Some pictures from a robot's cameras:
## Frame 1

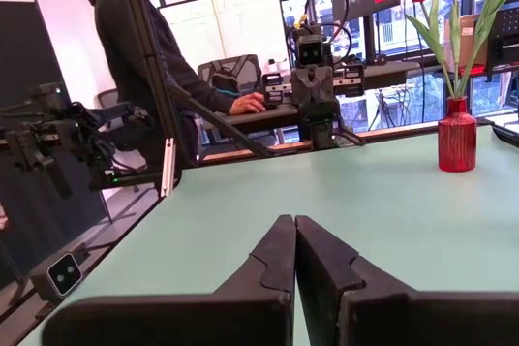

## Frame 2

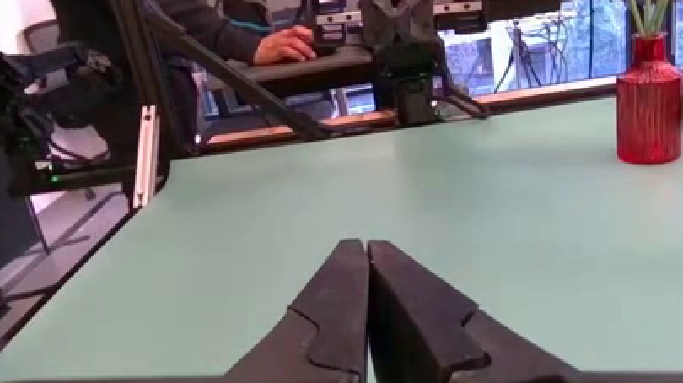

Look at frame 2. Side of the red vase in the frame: right.
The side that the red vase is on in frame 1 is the right.
